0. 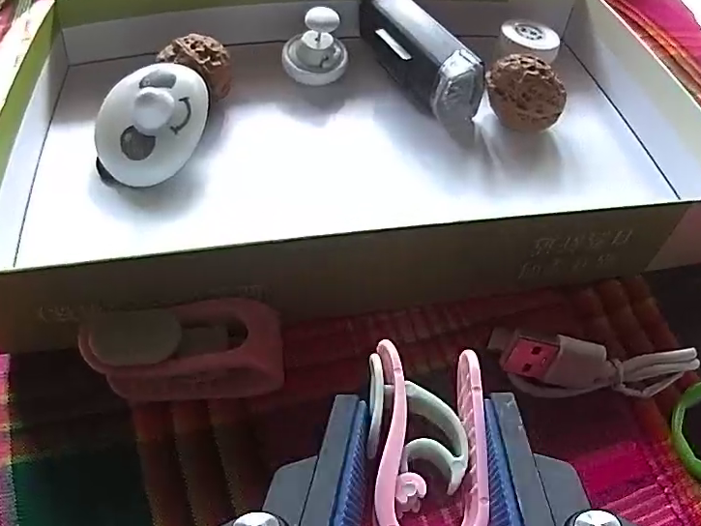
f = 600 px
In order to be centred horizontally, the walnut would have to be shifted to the left.
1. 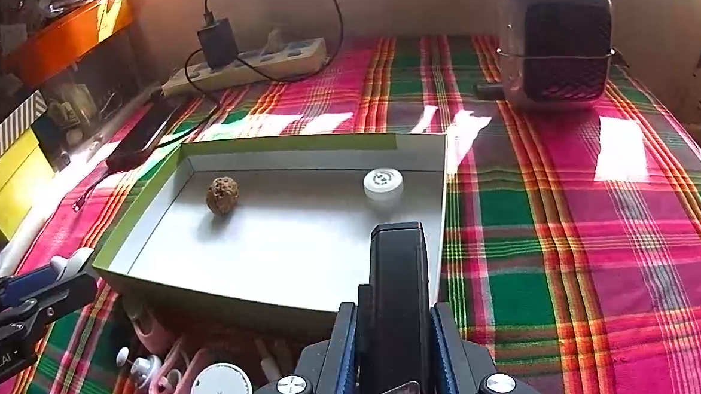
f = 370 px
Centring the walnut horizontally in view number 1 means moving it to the right.
